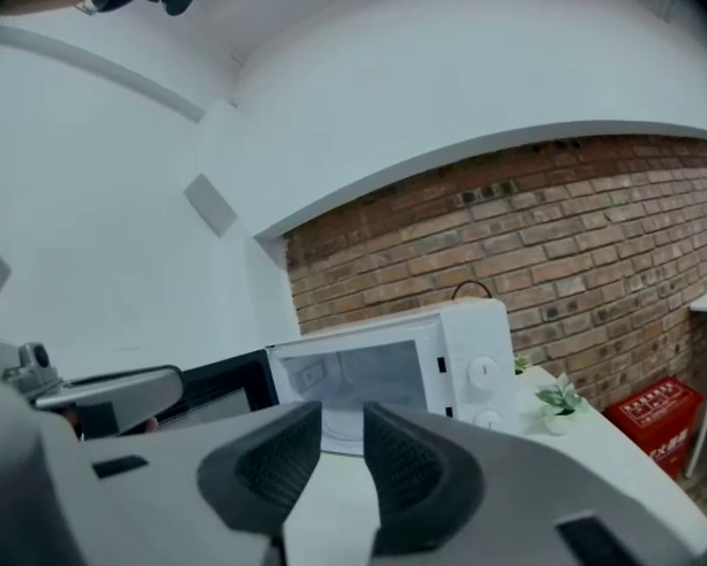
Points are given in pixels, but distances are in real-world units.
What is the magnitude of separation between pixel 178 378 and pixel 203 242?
0.747 meters

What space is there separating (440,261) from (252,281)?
0.644m

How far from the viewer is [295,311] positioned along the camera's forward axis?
0.830 m

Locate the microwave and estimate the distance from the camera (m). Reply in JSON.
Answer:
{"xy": [387, 362], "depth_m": 0.560}

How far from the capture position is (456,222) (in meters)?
0.612

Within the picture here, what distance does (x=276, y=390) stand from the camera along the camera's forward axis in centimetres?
36.8

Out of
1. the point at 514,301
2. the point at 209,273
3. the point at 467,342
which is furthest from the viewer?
the point at 209,273

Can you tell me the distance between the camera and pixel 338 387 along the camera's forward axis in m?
0.578

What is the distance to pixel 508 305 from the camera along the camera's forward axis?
0.529 metres

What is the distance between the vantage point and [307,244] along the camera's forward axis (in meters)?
0.831

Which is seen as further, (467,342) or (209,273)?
(209,273)

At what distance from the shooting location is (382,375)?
0.560 metres

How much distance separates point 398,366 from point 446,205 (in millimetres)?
531

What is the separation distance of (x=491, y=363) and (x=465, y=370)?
0.032 meters

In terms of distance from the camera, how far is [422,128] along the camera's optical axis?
50.3cm

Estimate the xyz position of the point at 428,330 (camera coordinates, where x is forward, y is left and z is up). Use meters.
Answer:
(0.270, -0.104, -0.064)

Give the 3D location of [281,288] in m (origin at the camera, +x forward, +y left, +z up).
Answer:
(0.804, 0.296, -0.020)
